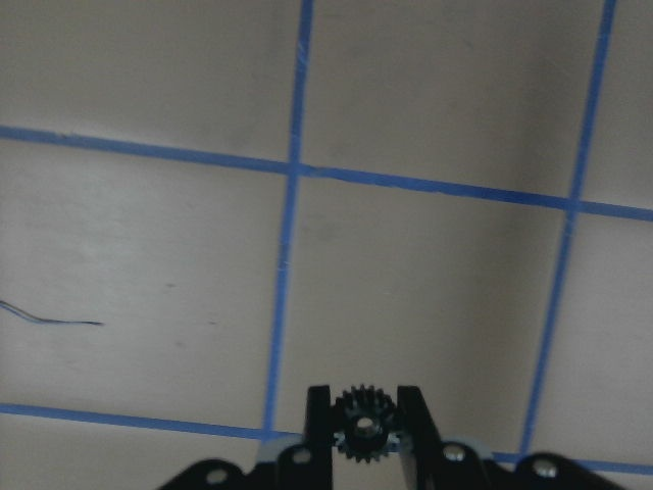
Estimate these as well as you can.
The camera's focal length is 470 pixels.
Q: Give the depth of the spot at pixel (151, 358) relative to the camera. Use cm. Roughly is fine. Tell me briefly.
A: Depth: 42 cm.
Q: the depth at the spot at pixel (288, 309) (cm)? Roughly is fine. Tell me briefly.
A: Close to 41 cm.
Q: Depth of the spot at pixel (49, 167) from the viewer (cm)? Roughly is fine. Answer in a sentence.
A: The spot at pixel (49, 167) sits about 38 cm away.
